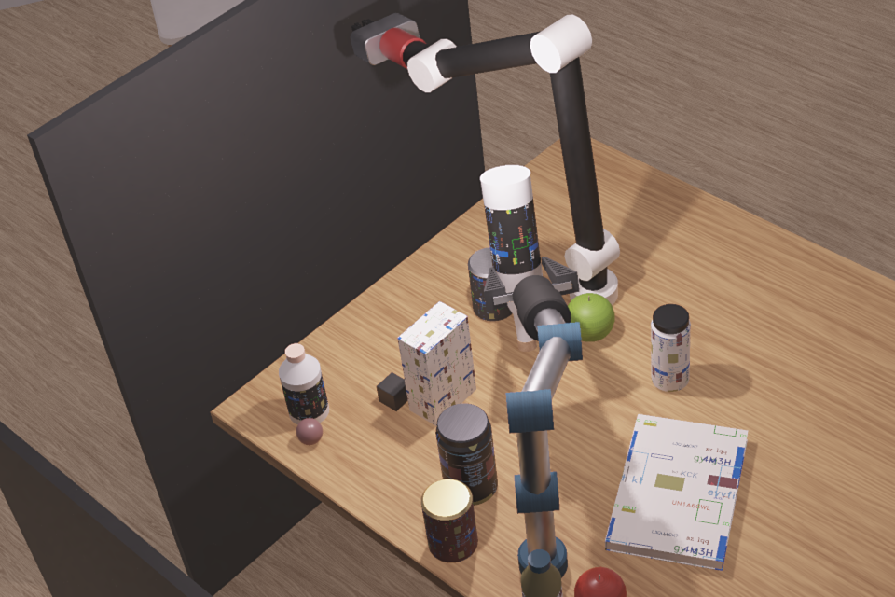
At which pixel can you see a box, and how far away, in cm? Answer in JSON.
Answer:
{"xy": [437, 362], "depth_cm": 231.5}

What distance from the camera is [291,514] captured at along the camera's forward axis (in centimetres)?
324.2

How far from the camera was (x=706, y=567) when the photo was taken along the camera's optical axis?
215.3 centimetres

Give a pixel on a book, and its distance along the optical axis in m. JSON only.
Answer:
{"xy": [678, 492], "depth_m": 2.227}

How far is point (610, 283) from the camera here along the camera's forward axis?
2.541 meters

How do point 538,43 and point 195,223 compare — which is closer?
point 538,43

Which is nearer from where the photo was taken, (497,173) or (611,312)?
(497,173)

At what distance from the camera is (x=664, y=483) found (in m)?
2.241

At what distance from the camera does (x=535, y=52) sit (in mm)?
2257

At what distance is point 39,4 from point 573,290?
3182 mm

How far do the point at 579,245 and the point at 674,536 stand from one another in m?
0.539

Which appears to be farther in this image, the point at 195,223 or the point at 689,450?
the point at 195,223

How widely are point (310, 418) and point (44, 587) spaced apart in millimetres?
1137

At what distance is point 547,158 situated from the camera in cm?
285.0

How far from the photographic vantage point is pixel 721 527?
2174mm

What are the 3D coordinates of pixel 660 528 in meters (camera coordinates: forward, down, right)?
(2.183, 0.333, 0.309)

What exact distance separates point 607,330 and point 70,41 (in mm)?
2825

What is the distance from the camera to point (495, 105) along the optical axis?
4279 millimetres

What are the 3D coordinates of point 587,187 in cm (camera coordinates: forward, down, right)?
(239.2, -17.7, 22.3)
